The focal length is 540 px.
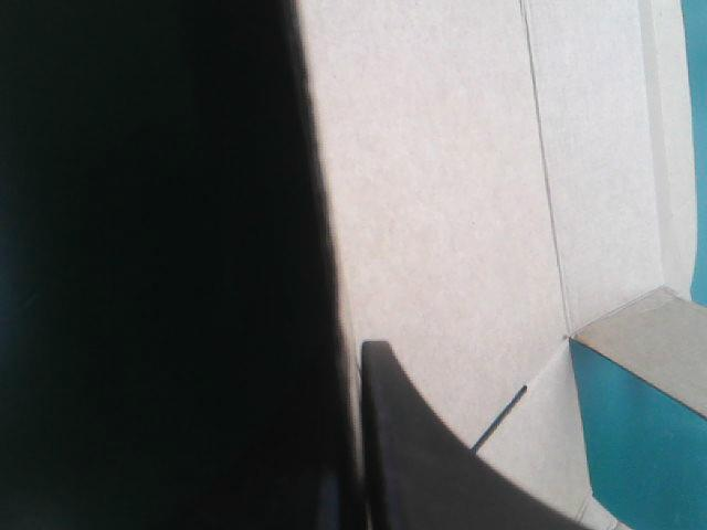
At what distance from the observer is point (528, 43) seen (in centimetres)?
28.6

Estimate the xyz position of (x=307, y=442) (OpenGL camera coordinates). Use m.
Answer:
(-0.006, -0.029, -0.078)

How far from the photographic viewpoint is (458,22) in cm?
23.8

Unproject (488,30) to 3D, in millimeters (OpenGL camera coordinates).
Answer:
(65, 97, -256)

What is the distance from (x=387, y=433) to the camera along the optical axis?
0.264 feet

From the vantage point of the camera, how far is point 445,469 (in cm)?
7.0

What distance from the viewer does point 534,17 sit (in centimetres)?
29.2

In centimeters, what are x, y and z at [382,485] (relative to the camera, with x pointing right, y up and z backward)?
(0.4, -3.1, -6.8)

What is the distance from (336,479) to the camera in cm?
6.9

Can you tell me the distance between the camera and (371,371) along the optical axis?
0.100 metres

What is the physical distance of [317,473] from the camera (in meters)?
0.070

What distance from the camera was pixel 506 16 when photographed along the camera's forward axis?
27.0 centimetres
